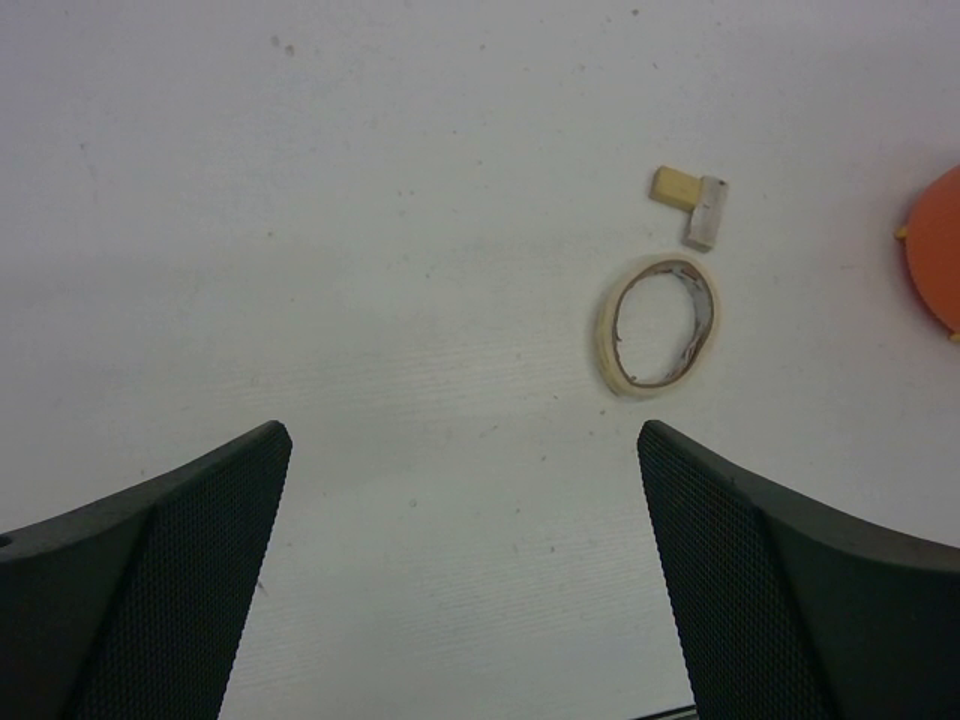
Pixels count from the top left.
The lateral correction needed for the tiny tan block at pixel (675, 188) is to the right.
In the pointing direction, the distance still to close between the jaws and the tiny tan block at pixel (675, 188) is 28.6cm.
